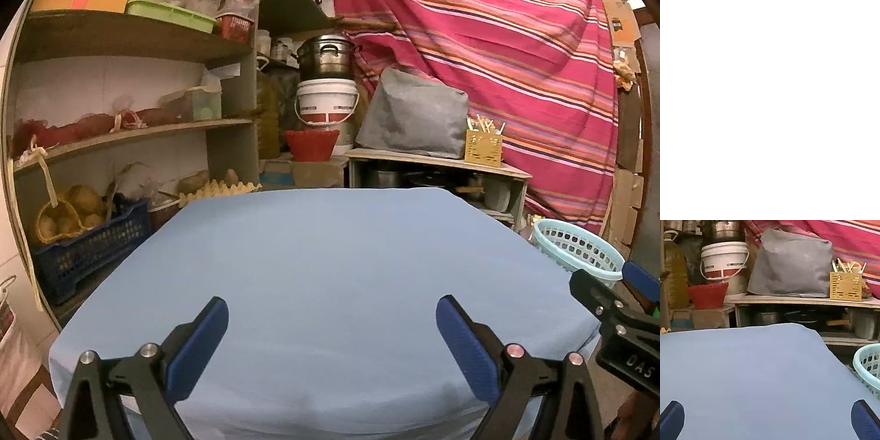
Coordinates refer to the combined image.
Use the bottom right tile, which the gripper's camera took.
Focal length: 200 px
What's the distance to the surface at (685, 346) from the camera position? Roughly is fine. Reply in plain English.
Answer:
Approximately 54 cm.
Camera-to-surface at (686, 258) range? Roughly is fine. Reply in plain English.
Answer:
Maybe 125 cm.
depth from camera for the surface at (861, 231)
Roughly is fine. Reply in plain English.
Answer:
It's roughly 107 cm from the lens.
